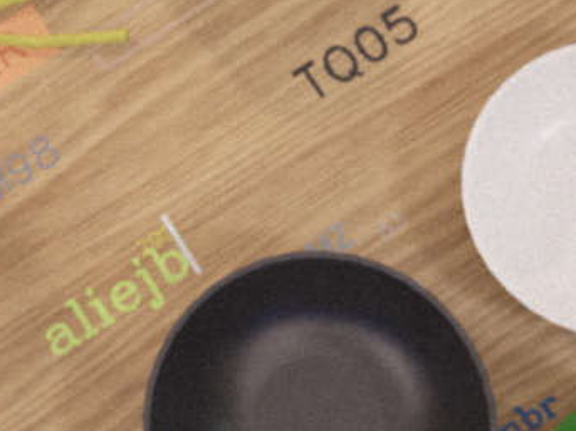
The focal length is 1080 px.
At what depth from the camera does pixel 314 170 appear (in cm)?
51.7

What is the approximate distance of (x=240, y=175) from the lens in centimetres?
51.8

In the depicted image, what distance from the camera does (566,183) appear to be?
50.8cm

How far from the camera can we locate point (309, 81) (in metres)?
0.523

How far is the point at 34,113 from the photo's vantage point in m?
0.525

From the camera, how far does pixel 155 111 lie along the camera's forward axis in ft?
1.717
